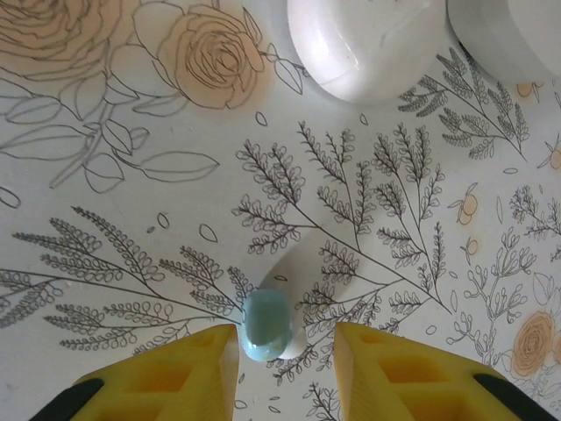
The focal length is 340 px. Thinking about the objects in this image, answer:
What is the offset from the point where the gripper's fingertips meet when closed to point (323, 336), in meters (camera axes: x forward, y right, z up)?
(0.032, 0.014, -0.010)

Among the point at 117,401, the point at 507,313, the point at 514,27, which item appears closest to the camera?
the point at 117,401

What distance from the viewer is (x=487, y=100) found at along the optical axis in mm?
143

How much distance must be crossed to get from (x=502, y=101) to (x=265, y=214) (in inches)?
4.69

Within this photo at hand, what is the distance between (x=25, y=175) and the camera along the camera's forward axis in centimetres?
7.9

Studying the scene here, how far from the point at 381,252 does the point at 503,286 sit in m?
0.086

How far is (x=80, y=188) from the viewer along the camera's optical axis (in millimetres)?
84

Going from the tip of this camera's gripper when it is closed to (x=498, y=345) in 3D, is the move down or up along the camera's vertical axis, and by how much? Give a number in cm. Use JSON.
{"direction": "down", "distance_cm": 3.5}

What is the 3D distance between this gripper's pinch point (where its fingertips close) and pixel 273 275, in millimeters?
24

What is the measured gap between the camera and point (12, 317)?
0.269 feet

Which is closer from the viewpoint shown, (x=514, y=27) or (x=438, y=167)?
(x=514, y=27)

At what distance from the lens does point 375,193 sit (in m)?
0.125

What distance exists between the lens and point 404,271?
0.138 meters

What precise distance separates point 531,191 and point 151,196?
0.175 meters

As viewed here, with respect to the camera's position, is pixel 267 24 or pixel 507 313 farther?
pixel 507 313

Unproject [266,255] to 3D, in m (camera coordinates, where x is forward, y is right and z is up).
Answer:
(0.109, -0.005, -0.014)

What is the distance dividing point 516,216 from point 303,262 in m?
0.119

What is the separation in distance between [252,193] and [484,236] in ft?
0.381

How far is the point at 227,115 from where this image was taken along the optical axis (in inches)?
3.81

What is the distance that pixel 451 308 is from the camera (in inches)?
6.09

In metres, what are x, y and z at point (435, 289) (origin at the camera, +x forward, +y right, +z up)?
(0.148, 0.066, -0.035)

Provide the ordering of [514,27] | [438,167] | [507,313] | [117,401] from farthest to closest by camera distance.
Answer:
[507,313] → [438,167] → [514,27] → [117,401]

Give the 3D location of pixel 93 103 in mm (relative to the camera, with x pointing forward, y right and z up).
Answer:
(82, -46, 26)

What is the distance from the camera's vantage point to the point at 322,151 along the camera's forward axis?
0.112m

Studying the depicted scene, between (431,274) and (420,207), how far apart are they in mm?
31

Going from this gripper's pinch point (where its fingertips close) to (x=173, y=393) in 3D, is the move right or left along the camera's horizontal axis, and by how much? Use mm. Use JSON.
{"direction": "left", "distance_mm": 20}
